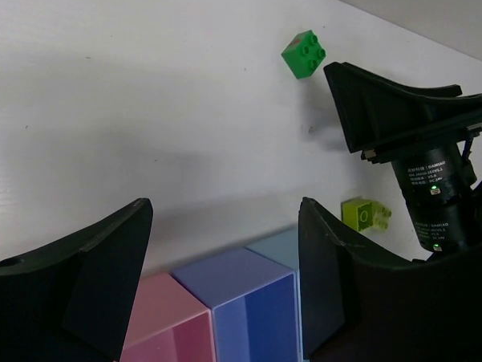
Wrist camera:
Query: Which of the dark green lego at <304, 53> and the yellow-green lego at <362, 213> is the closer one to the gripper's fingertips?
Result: The dark green lego.
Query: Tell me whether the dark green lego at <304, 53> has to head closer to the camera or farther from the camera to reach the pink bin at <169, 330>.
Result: Closer.
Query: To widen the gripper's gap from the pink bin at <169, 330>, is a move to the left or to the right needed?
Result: Right.
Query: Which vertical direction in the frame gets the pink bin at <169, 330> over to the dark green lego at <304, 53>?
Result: Up.
